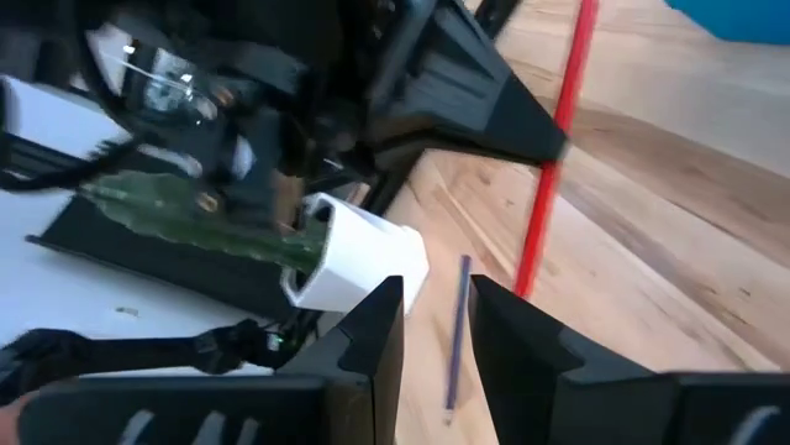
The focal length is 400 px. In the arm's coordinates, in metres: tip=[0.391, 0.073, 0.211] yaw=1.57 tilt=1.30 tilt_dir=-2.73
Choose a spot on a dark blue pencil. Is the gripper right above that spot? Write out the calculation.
Dark blue pencil: pixel (464, 258)
Going straight down, the gripper lands at: (782, 422)
Offset right in the picture ≈ -0.195 m
Offset up in the picture ≈ 0.215 m
Picture right, in the arm's axes = (cos(yaw), sin(yaw)) = (cos(1.57), sin(1.57)) = (0.001, 1.000)
Picture up, in the arm's axes = (-sin(yaw), cos(yaw)) = (-1.000, 0.001)
Move = offset right × picture right + offset up × picture up = -0.195 × (0.001, 1.000) + 0.215 × (-1.000, 0.001) = (-0.215, -0.195) m
Goal = tip + move = (0.391, 0.073) + (-0.215, -0.195) = (0.176, -0.122) m
Distance to move = √((-0.215)² + (-0.195)²) = 0.290 m
Lined up (within 0.02 m)? 0.290 ≥ 0.02, so no
